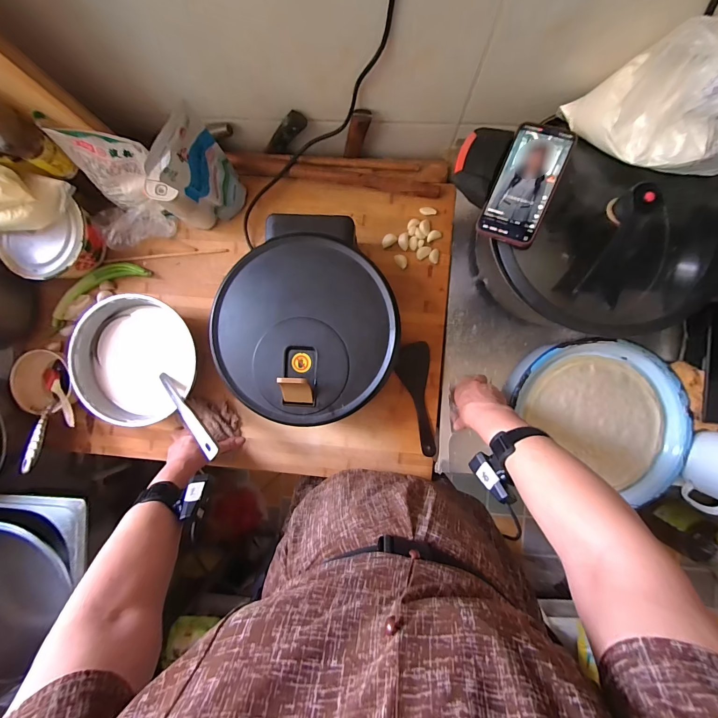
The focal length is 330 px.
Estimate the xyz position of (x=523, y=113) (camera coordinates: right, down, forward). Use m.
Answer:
(0.243, -0.363, 0.493)

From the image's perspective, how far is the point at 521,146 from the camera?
0.46 meters

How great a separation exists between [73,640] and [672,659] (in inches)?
17.94

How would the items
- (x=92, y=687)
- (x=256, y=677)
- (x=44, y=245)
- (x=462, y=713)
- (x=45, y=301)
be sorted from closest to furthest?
(x=462, y=713) < (x=256, y=677) < (x=92, y=687) < (x=44, y=245) < (x=45, y=301)

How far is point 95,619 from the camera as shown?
30.9 cm

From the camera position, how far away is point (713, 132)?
0.38m

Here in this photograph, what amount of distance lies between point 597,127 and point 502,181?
126 millimetres

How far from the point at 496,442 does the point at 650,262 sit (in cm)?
42.8

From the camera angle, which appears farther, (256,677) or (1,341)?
(1,341)

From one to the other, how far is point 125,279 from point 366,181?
1.671ft

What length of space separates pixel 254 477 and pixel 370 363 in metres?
1.15

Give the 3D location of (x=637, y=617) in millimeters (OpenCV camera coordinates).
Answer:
(195, 182, 234)

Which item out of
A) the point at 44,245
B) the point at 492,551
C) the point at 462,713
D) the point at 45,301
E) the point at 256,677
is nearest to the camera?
the point at 462,713

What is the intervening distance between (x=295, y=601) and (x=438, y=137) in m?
0.70

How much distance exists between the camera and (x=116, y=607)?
328 mm

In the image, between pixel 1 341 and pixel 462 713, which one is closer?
pixel 462 713

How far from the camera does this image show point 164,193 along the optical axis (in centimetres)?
53.0

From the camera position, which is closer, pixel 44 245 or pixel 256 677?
pixel 256 677

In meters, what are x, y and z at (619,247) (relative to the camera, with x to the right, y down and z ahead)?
(0.305, -0.130, 0.390)

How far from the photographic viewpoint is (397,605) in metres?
0.25

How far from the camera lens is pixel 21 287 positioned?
2.054 ft

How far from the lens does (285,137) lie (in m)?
0.58

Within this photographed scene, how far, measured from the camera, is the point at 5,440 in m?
0.60
